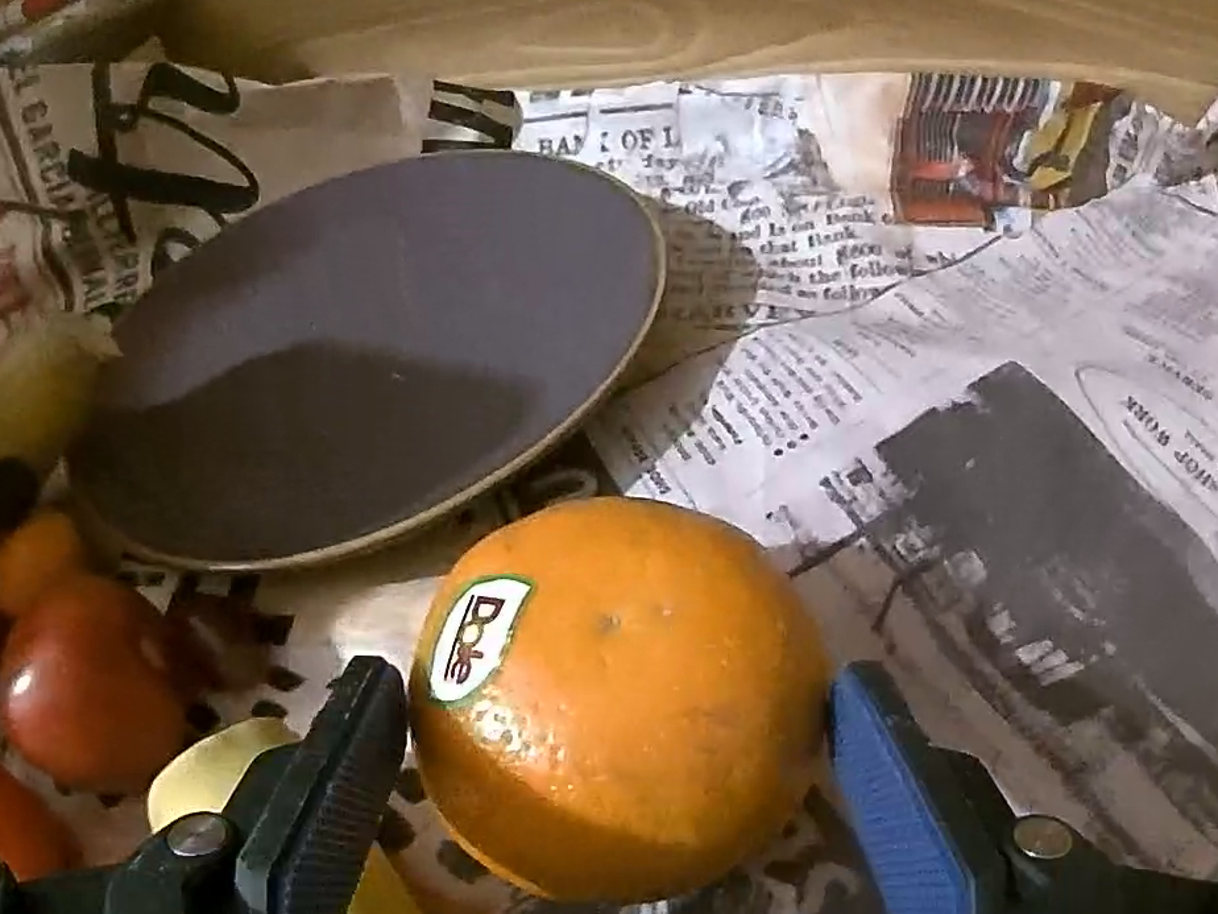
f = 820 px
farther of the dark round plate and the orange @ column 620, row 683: dark round plate
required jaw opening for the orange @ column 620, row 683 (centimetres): 5.8
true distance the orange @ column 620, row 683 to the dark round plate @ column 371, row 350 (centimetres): 16.6
